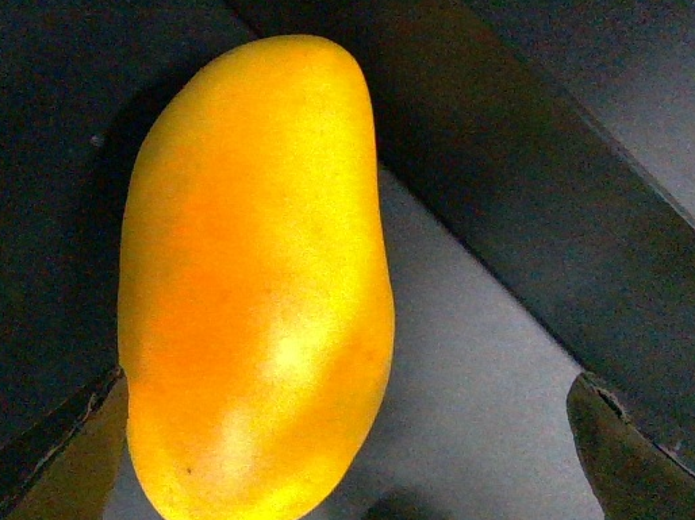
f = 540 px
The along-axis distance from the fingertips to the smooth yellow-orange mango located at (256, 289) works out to 1.2 cm.
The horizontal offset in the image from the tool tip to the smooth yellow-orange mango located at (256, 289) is 1.7 cm to the left.
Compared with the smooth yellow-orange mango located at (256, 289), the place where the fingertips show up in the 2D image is lower.
